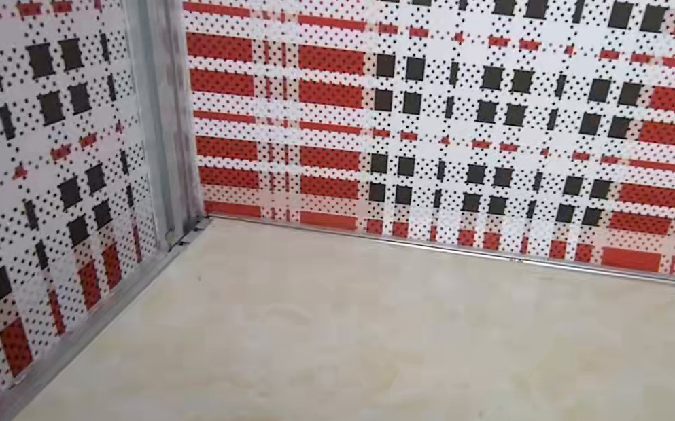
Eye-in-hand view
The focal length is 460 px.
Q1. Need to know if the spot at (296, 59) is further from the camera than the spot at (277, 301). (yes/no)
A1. yes

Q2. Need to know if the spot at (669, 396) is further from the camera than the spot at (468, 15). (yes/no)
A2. no

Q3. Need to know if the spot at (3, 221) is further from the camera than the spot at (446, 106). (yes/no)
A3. no

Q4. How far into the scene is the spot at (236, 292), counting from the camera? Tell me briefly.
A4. It's about 413 mm away.

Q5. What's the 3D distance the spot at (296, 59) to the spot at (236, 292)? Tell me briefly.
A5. Around 223 mm, point to point.

